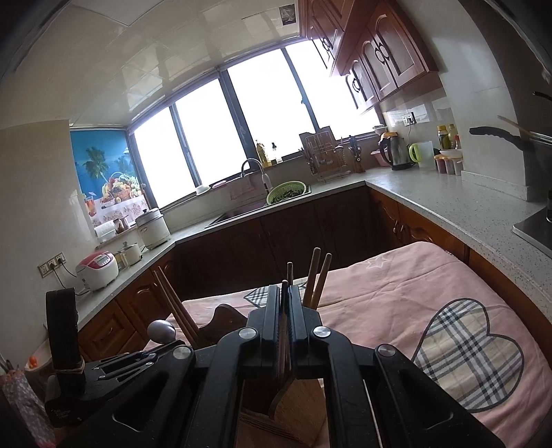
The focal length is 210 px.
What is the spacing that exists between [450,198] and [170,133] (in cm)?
227.4

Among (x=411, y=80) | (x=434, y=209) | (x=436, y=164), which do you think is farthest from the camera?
(x=436, y=164)

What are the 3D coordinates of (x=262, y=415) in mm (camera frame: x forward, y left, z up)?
(123, 14, -142)

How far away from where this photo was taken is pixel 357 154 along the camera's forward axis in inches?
53.73

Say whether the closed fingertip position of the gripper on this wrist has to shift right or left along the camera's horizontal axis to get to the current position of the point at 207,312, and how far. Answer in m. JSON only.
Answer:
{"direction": "left", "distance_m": 0.182}

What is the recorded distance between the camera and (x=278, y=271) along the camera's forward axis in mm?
1377

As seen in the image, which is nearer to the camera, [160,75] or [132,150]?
[160,75]

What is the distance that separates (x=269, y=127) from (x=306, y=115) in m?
0.342

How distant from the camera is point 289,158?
5.502 ft

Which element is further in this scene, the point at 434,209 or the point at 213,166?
the point at 213,166

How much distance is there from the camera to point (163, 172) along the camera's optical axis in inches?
75.38

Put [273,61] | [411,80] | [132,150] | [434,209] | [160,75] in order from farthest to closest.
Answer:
[132,150]
[273,61]
[160,75]
[411,80]
[434,209]

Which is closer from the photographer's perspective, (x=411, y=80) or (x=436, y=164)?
(x=411, y=80)

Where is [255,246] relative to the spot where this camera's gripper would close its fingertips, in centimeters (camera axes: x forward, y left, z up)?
(121.3, 15.6, -2.8)

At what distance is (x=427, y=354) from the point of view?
19.7 cm

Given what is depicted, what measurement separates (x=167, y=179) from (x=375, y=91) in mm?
2011

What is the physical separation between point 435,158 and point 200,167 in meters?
1.896

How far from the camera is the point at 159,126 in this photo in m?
1.744

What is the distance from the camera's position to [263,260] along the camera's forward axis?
4.488ft

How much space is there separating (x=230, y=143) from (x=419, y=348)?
1.950 m

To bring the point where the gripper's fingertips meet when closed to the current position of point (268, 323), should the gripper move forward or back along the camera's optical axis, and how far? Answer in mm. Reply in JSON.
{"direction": "back", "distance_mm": 43}

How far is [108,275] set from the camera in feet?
3.022

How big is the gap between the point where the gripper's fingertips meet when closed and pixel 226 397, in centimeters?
8.5

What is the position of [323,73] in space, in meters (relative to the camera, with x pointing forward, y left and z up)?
(1.449, -0.386, 1.439)

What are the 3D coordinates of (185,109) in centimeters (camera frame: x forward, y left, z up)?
(167.5, 93.4, 125.8)

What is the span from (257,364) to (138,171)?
2.512 meters

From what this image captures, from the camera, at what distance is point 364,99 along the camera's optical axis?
1.182 metres
